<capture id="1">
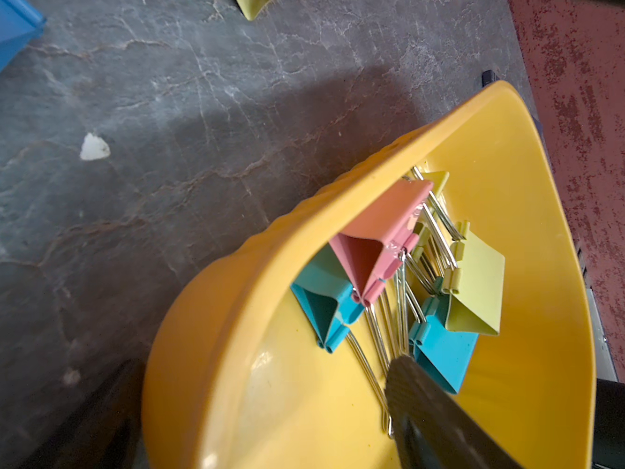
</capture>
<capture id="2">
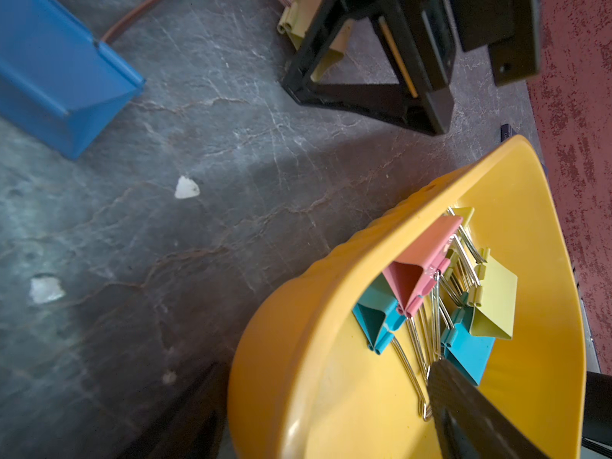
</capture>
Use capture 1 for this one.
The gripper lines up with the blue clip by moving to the right.
